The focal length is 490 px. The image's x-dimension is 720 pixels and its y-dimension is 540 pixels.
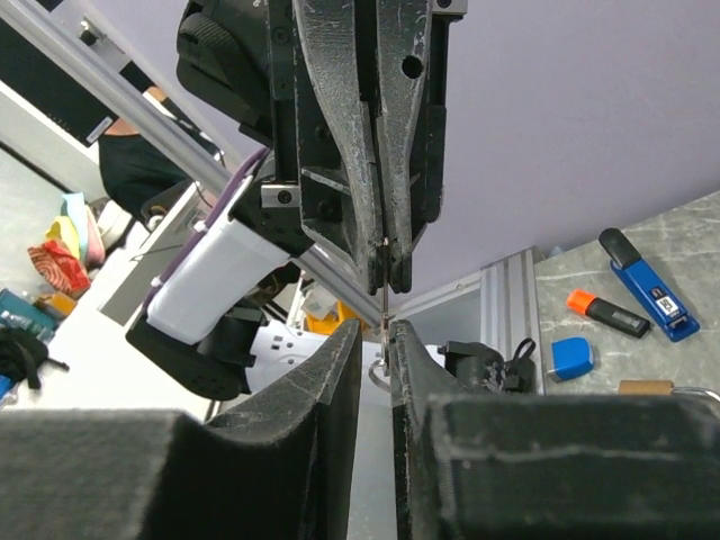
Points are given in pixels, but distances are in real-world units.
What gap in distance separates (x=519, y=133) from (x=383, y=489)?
496 millimetres

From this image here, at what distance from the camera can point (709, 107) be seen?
529mm

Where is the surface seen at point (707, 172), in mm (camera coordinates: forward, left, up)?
(582, -440, 123)

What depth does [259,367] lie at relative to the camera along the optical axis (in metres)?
0.497

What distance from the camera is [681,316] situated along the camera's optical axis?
481 mm

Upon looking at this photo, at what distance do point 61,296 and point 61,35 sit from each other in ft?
7.842

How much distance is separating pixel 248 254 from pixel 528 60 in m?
0.391

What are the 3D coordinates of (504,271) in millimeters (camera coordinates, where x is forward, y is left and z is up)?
(743, -225, -3)

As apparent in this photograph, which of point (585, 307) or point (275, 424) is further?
point (585, 307)

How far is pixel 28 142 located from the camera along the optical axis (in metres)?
2.995

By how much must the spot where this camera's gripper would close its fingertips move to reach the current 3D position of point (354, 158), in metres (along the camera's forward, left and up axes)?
(0.006, 0.007, 0.054)

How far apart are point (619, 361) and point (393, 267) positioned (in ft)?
1.607

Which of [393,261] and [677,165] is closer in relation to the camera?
[393,261]

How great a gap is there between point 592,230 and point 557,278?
0.309ft

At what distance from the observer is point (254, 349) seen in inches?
19.83

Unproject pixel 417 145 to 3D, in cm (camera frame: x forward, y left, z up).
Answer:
(19.2, -2.3, 4.9)

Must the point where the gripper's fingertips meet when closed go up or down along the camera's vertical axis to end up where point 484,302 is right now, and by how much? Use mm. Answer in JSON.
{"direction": "down", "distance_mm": 31}

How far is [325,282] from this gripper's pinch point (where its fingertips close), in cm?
67.6

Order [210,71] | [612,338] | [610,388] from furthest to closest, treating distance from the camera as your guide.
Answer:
[612,338]
[610,388]
[210,71]

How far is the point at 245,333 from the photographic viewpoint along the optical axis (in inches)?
19.99

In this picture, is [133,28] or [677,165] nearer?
[677,165]

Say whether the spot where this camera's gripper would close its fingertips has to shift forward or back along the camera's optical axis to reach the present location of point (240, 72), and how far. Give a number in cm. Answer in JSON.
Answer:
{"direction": "forward", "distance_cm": 11.5}

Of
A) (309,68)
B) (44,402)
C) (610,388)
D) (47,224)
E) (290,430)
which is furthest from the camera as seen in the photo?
(47,224)

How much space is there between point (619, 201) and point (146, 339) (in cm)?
59.9

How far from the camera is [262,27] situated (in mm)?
251

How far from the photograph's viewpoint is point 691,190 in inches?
23.72

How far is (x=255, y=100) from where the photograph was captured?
0.277 meters
